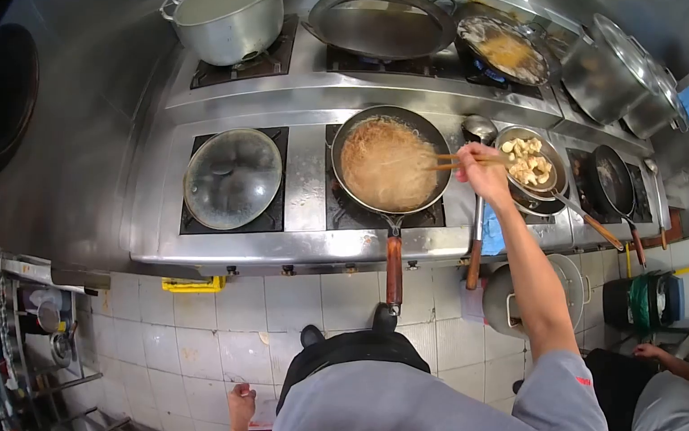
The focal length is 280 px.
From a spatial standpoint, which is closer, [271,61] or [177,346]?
[271,61]

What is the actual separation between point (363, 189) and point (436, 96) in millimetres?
426

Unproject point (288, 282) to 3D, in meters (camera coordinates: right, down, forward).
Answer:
(-0.296, 0.344, 1.380)

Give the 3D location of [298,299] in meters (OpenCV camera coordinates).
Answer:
(-0.241, 0.425, 1.351)

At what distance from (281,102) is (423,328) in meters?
1.232

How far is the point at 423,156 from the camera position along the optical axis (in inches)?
26.29

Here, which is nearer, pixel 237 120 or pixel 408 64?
pixel 408 64

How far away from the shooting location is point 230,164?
674 millimetres

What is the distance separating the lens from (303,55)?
70.3 centimetres

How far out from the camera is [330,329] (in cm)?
130.8

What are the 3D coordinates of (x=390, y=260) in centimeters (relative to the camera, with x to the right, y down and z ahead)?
(8.5, 8.2, 49.9)

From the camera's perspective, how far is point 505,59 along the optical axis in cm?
62.8

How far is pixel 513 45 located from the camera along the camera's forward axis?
2.131 feet

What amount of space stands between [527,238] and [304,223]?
49.1 cm

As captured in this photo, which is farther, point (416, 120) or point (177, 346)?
point (177, 346)

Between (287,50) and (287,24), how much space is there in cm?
15.2

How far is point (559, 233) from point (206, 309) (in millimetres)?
1629

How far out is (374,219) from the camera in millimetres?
661

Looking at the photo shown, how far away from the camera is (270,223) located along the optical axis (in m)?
0.659

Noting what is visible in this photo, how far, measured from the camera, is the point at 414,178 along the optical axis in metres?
0.653

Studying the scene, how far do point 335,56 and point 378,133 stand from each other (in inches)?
9.69
